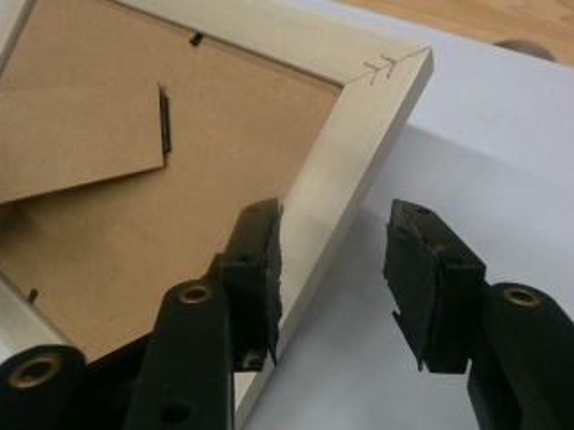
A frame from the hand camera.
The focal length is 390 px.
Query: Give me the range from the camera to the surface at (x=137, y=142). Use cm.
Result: 17.3
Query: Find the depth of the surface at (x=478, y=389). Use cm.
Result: 6.8
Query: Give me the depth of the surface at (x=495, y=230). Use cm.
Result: 19.7
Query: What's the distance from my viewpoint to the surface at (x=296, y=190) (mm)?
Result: 141
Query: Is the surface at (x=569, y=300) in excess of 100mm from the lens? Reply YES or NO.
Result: YES
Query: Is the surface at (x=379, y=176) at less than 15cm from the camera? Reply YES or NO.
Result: NO
